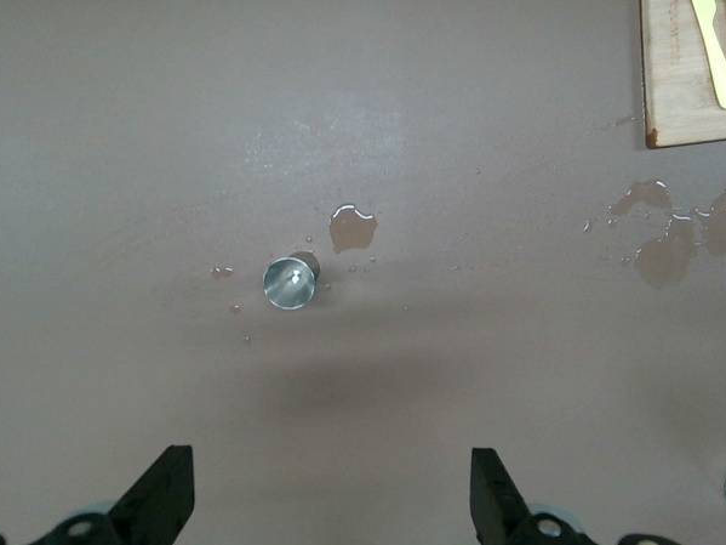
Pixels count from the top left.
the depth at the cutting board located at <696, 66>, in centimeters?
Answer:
51.0 cm
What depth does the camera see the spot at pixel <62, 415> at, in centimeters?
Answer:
56.0 cm
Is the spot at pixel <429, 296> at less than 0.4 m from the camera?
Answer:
Nope
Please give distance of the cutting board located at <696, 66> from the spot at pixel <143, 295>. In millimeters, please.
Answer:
669 mm
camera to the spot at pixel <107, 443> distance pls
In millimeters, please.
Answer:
567 mm
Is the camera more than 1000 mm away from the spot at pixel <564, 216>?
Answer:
Nope
